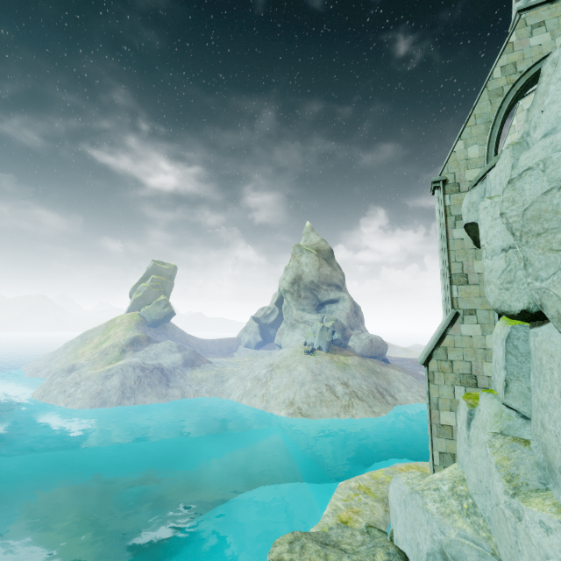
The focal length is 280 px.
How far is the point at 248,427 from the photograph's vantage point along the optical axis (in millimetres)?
32781

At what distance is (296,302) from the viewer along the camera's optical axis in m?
54.7

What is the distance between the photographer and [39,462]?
88.3ft

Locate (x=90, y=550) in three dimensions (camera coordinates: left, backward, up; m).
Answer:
(13.63, -20.14, -19.42)

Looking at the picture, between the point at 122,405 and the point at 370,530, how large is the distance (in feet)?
115

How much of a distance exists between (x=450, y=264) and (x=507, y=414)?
5055 millimetres

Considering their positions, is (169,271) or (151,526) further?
(169,271)

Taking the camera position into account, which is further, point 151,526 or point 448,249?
point 151,526

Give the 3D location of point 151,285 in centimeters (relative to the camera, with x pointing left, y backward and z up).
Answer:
(3131, -6794, -117)

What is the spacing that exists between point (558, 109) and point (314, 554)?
9.91 meters

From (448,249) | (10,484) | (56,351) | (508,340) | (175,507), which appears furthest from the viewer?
(56,351)

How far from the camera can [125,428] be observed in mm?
31078

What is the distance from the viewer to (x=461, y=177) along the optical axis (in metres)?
9.96

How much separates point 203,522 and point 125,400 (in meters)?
22.5

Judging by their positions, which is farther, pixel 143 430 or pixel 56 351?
pixel 56 351

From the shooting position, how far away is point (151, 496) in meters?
23.9

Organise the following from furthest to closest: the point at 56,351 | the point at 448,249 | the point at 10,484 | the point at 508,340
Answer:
1. the point at 56,351
2. the point at 10,484
3. the point at 448,249
4. the point at 508,340

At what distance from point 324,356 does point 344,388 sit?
20.1 feet

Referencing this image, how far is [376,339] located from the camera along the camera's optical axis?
155 feet

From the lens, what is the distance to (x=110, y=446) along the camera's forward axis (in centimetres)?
2859

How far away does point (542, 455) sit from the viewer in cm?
446

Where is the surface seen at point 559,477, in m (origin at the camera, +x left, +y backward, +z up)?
(-3.99, -4.00, -2.81)

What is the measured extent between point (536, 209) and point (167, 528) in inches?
1114
